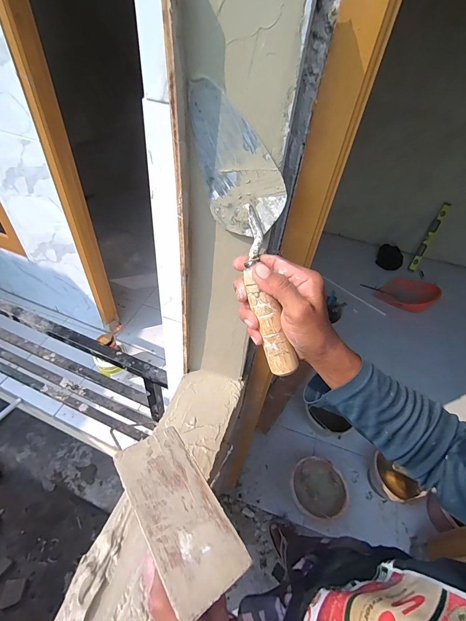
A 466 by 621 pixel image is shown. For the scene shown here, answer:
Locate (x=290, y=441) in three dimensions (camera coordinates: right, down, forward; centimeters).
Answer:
(28.4, 65.3, 153.0)

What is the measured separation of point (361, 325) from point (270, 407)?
995mm

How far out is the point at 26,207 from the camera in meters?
1.475

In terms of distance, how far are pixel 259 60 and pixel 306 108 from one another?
8.0 centimetres

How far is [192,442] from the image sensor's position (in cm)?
51.8

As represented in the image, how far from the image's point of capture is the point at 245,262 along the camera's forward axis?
33.8 cm

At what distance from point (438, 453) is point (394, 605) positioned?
164 millimetres

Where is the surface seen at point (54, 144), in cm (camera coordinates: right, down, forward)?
(-70.3, -65.6, 121.3)

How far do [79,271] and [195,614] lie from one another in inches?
67.84

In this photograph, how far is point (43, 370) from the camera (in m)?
1.367

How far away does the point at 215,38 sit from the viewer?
26.1 cm

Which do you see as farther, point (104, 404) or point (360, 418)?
point (104, 404)

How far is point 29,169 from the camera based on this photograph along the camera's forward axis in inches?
51.58

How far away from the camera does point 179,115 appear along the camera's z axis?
0.291 m

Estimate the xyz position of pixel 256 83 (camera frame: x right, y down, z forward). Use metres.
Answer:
(0.021, -0.202, 0.273)

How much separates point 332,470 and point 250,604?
69.5 centimetres

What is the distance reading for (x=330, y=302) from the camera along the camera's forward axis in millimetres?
1976

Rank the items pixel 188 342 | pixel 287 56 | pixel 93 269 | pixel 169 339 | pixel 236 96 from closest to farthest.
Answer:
pixel 287 56 → pixel 236 96 → pixel 188 342 → pixel 169 339 → pixel 93 269

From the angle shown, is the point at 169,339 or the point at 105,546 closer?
the point at 105,546

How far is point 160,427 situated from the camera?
0.530 m

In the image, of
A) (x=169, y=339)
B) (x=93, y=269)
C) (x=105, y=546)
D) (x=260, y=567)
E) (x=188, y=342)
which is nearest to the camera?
(x=105, y=546)

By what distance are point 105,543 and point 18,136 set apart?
145.0cm

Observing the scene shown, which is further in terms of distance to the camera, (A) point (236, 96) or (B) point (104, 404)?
(B) point (104, 404)
